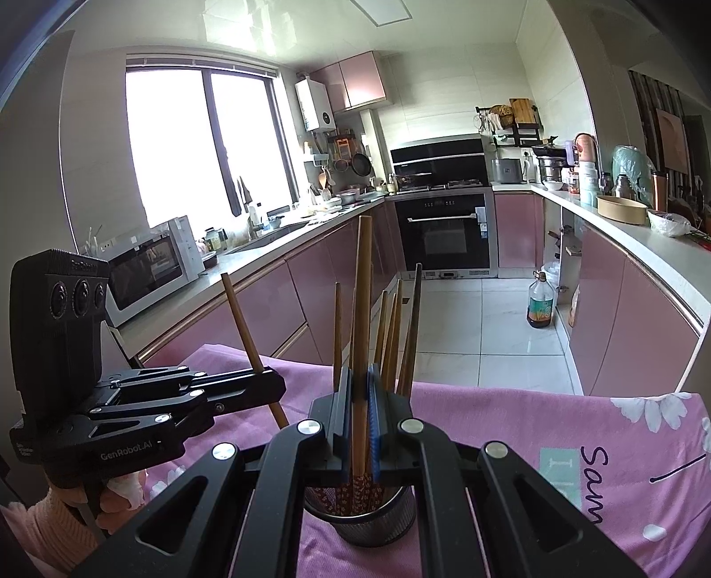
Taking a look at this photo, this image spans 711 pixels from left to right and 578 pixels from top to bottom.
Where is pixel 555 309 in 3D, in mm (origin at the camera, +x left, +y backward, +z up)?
(-1237, -1373, -11)

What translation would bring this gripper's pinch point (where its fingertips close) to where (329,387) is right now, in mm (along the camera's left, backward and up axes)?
(40, -240, -75)

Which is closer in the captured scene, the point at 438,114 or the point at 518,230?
the point at 518,230

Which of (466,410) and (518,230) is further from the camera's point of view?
(518,230)

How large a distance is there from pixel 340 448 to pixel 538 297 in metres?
1.693

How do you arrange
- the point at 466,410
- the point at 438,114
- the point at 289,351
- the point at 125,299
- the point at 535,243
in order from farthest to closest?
the point at 438,114 > the point at 535,243 > the point at 289,351 > the point at 125,299 > the point at 466,410

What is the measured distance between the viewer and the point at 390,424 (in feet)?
0.265

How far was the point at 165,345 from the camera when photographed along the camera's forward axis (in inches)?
24.08

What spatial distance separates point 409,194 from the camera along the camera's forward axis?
2.080m

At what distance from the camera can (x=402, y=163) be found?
91.72 inches

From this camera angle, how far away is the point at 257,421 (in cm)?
34.3

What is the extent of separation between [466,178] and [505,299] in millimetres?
1167

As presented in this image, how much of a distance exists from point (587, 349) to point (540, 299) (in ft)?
1.848

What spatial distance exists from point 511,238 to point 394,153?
1362 mm

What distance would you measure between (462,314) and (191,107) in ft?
7.602

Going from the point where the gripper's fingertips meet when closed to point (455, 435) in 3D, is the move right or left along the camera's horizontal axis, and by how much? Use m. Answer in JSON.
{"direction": "right", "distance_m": 0.107}

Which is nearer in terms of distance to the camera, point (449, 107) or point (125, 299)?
point (125, 299)

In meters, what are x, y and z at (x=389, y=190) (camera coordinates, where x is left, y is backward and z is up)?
(-0.318, -2.427, 1.110)

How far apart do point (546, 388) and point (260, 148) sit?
2476mm

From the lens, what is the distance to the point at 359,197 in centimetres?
222.5

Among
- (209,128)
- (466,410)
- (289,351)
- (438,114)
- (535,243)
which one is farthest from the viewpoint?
(438,114)

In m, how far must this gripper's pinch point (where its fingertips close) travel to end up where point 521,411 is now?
0.241

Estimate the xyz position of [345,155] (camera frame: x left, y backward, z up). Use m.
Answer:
(0.107, -2.430, 1.515)

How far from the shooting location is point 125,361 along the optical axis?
0.450 meters

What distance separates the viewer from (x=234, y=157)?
62.07 inches

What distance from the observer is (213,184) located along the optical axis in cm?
144.5

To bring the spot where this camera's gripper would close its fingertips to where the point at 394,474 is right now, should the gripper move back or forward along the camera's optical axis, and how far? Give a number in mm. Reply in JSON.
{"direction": "back", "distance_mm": 65}
